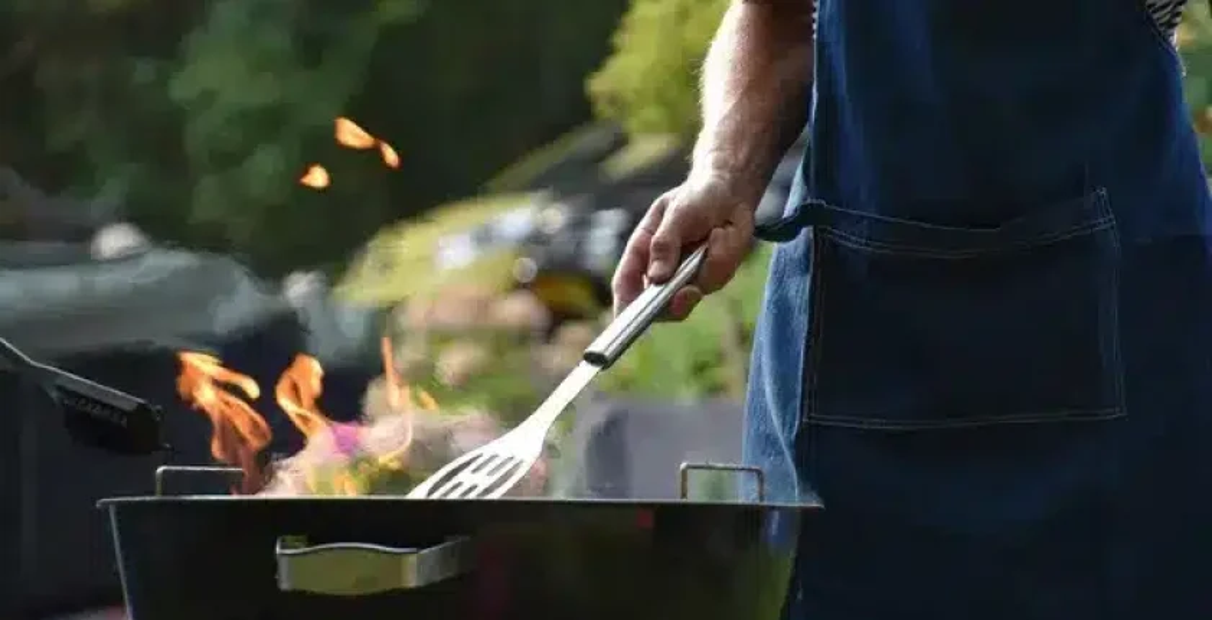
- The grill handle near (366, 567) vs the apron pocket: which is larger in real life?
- Physically, out of the grill handle near (366, 567) and the apron pocket, the larger is the apron pocket.
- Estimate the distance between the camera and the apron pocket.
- The depth of the apron pocket is 2.54 m.
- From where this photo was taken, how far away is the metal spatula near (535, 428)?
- Looking through the camera, the metal spatula near (535, 428) is about 2.38 m away.
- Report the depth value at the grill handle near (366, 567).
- The distance from the camera to the grill handle near (366, 567) is 2.03 m.
